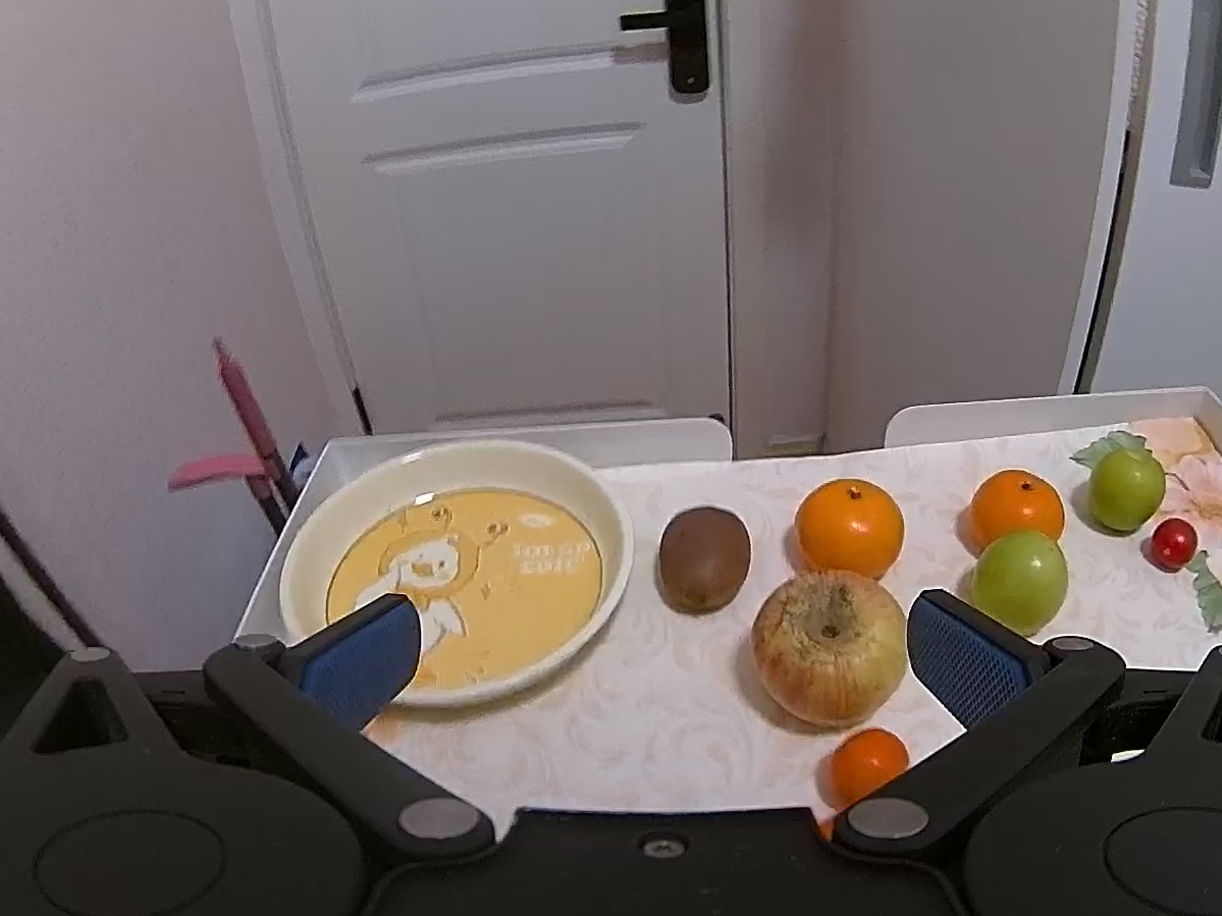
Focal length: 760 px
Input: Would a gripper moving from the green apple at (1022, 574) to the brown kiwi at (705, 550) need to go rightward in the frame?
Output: no
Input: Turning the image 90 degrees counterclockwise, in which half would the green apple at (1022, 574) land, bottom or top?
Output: top
